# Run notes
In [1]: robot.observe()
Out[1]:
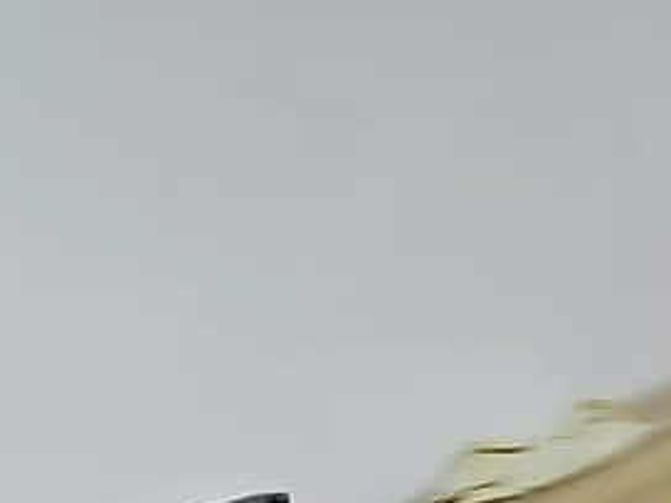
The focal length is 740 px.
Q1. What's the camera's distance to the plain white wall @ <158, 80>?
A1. 74.7 centimeters.

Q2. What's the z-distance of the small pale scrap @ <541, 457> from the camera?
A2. 71.0 centimeters.

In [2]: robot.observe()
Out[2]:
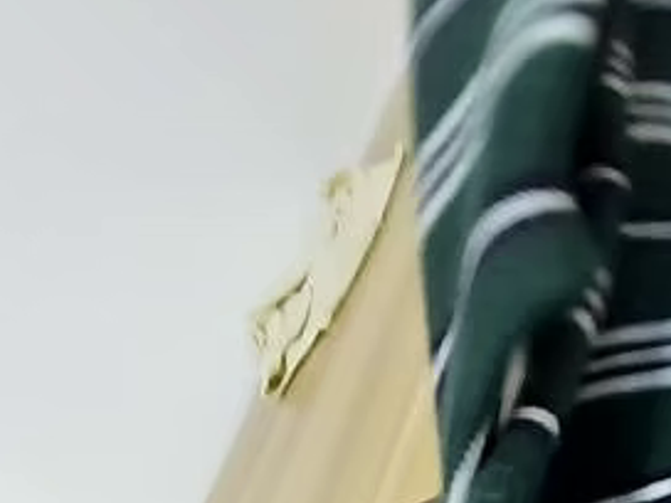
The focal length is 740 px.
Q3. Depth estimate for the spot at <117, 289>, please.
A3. 66.3 centimeters.

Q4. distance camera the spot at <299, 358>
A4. 61.9 centimeters.

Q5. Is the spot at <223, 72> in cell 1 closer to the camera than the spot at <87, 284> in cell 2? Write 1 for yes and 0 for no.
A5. 0

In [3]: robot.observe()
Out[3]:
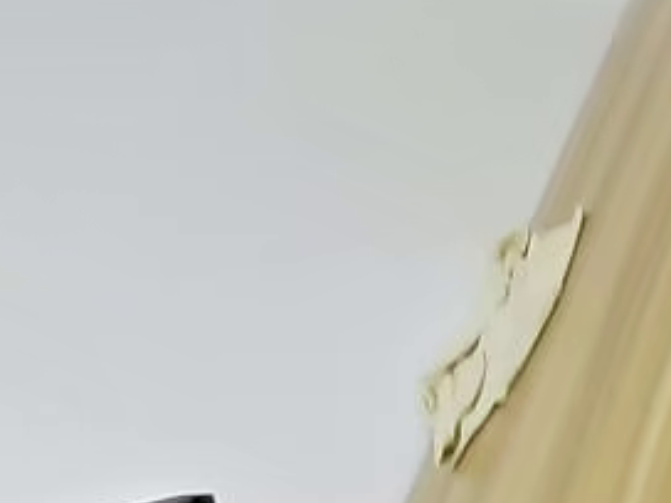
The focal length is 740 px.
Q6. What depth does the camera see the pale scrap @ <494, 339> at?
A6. 62.1 centimeters.

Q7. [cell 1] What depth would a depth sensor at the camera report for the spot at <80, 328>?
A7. 68.4 centimeters.

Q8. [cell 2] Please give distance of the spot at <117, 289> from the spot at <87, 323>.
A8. 3.8 centimeters.

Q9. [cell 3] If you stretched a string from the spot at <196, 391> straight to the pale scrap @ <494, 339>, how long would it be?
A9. 24.6 centimeters.

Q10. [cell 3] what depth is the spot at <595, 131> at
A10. 69.3 centimeters.

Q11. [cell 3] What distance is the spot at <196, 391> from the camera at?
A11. 60.3 centimeters.

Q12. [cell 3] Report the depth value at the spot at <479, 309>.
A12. 67.5 centimeters.

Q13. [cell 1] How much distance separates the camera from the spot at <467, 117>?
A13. 83.0 centimeters.

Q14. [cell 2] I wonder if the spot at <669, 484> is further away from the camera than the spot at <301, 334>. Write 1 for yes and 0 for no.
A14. 0

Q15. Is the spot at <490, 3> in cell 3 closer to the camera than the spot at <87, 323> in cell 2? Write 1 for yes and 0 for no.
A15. 0

